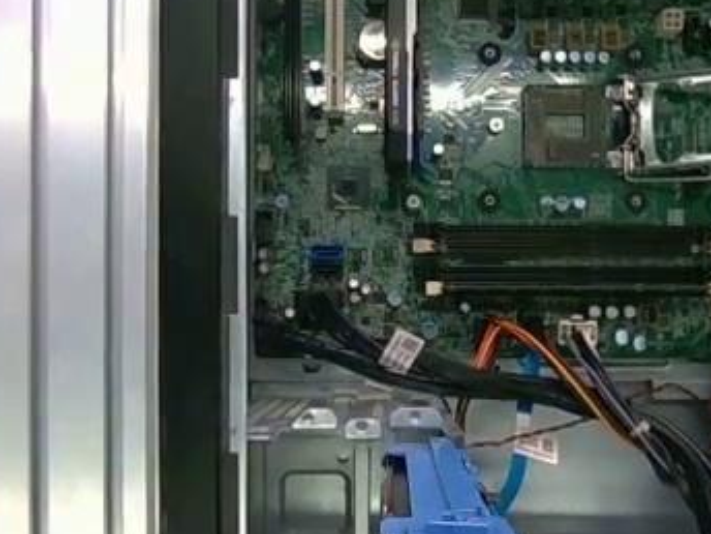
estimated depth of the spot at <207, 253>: 0.26 m
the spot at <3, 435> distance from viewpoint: 0.44 m
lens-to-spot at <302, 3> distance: 0.43 m
